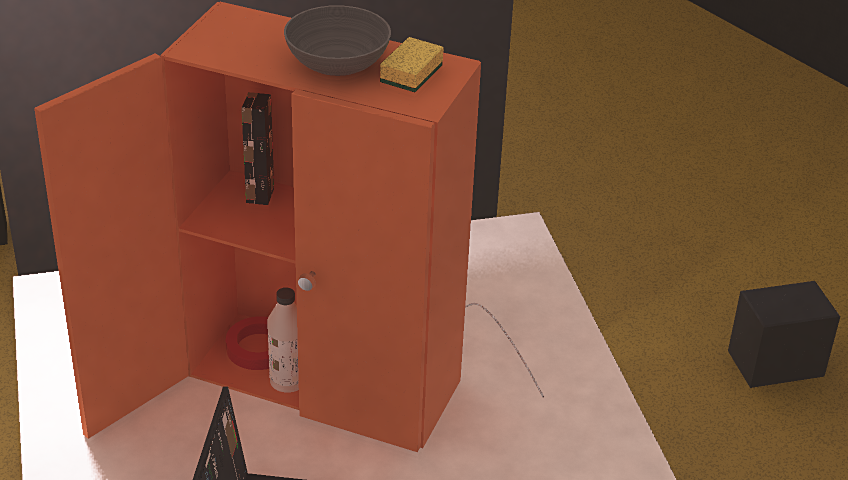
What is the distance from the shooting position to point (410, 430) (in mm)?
2403

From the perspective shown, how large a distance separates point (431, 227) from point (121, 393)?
0.64 meters

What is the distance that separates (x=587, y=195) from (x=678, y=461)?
1.08 metres

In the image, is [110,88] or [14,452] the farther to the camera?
[14,452]

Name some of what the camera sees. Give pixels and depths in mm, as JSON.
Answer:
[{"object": "box", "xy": [258, 148], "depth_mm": 2350}, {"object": "bottle", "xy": [283, 342], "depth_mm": 2455}]

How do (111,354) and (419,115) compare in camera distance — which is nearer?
(419,115)

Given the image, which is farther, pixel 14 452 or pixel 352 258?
pixel 14 452

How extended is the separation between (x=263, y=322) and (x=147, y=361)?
25.2 centimetres

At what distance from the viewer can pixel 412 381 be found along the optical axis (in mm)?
2338

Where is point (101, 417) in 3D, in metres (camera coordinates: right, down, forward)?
(-0.525, 0.289, 2.427)

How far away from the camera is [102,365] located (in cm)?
237.2

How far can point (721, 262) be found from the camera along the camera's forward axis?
13.686ft

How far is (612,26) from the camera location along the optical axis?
17.106 feet

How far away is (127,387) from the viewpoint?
244.3 cm

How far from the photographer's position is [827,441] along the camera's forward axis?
3.62 meters

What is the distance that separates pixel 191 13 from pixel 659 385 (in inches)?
62.98

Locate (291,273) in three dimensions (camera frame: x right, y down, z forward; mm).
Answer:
(-229, 58, 2574)

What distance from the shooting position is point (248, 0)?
2.86m
